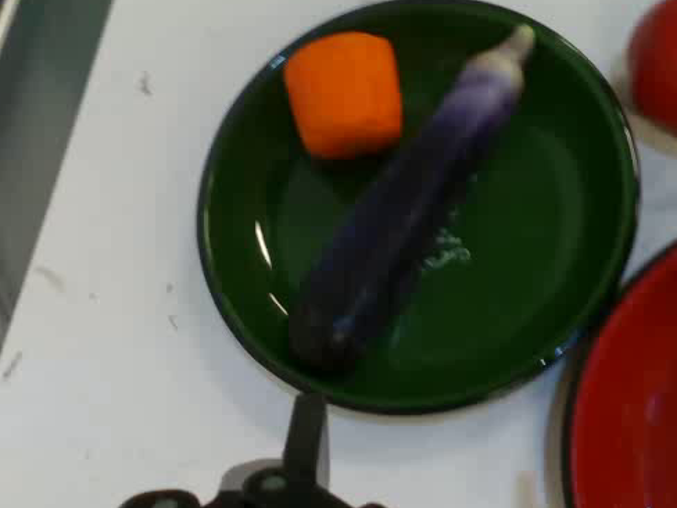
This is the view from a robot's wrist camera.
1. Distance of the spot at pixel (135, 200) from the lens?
The camera is 0.496 metres from the spot at pixel (135, 200).
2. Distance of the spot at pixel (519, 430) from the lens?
The camera is 0.403 metres from the spot at pixel (519, 430).
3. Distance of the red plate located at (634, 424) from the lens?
The camera is 0.382 metres from the red plate located at (634, 424).
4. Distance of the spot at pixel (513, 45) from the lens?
The camera is 0.428 metres from the spot at pixel (513, 45).
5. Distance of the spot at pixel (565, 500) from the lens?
The camera is 0.368 metres from the spot at pixel (565, 500).
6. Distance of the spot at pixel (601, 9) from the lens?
The camera is 0.461 metres from the spot at pixel (601, 9).
